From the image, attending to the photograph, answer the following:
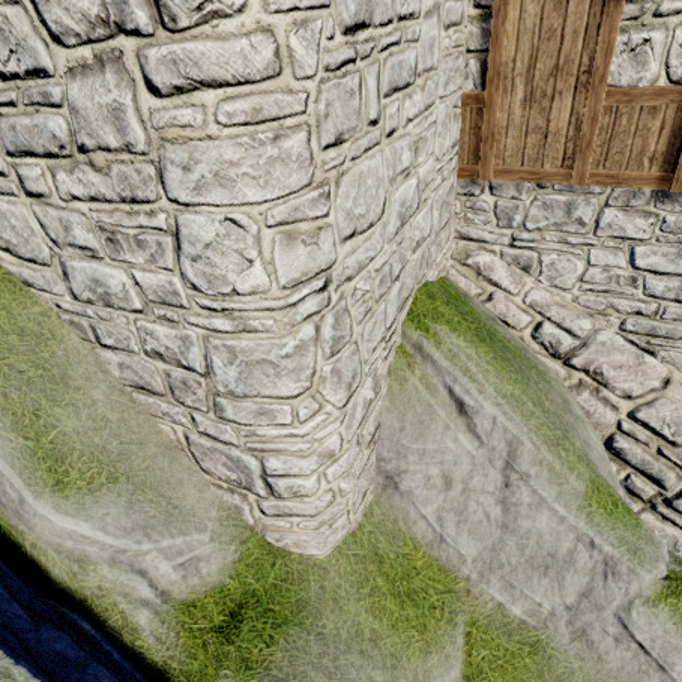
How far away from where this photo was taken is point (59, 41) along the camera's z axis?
2.44 meters

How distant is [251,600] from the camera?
14.8ft

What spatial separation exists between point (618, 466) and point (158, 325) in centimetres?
660

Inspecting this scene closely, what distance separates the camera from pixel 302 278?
124 inches

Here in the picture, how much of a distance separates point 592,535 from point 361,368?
9.52ft

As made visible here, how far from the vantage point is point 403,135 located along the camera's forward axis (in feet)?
13.3

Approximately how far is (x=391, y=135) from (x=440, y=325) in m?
2.08

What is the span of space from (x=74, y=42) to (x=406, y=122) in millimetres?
2586

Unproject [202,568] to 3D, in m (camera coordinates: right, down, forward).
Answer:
(-1.31, 2.10, 4.52)

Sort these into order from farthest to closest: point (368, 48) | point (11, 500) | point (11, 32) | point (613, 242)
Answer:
1. point (613, 242)
2. point (11, 500)
3. point (368, 48)
4. point (11, 32)

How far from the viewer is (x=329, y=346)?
11.9ft

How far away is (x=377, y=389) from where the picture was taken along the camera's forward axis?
4.85 m

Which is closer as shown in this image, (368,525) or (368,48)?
(368,48)

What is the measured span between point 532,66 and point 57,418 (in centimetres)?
582

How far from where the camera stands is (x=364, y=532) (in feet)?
17.0

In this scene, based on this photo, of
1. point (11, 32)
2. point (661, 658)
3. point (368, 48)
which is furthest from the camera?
point (661, 658)

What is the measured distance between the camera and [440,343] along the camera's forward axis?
5123mm

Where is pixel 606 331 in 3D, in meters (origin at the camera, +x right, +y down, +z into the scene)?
(3.36, -0.15, 6.40)

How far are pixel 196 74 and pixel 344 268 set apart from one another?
163 centimetres

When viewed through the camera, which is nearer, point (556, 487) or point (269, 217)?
point (269, 217)

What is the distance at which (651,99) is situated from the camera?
484cm

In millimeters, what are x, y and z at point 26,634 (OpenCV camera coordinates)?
(-2125, 1967, 3209)

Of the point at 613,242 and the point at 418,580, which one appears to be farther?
the point at 613,242
